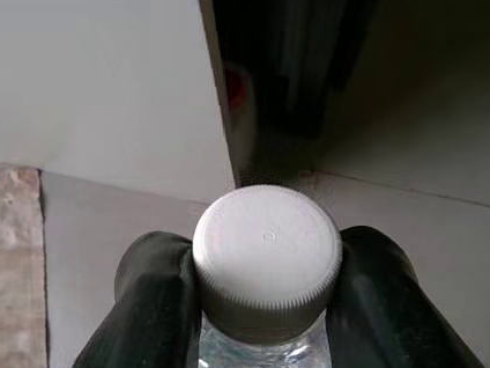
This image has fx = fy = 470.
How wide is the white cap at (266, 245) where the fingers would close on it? Something like 2.6 cm.
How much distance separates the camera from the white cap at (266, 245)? Around 8.5 cm.
